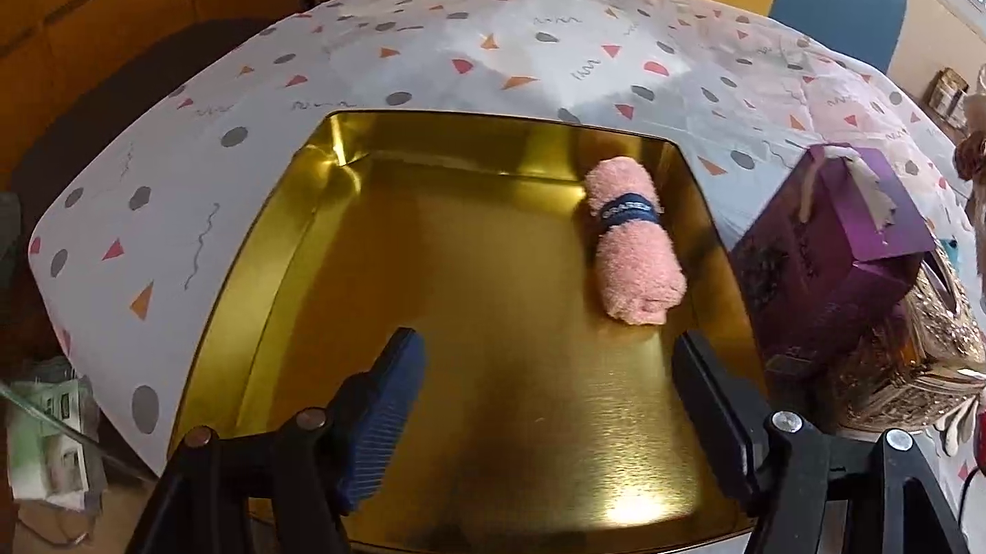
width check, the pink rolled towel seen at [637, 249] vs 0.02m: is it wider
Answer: Yes
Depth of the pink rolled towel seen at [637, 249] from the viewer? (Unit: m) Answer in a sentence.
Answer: From where the picture was taken, the pink rolled towel seen at [637, 249] is about 0.25m away.
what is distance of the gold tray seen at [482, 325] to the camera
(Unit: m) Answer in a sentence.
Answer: In camera coordinates, the gold tray seen at [482, 325] has a depth of 0.24m.
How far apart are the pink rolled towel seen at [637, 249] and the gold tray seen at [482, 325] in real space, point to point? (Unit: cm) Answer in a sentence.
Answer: The real-world distance between the pink rolled towel seen at [637, 249] and the gold tray seen at [482, 325] is approximately 10cm.
